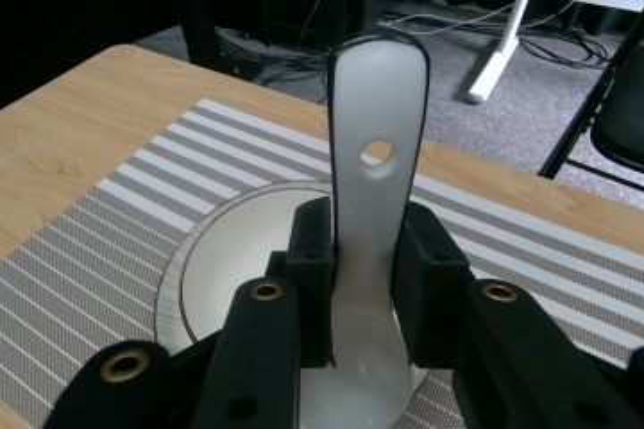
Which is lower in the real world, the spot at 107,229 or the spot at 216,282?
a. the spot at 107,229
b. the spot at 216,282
a

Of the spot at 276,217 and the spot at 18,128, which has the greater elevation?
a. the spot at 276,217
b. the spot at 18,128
a

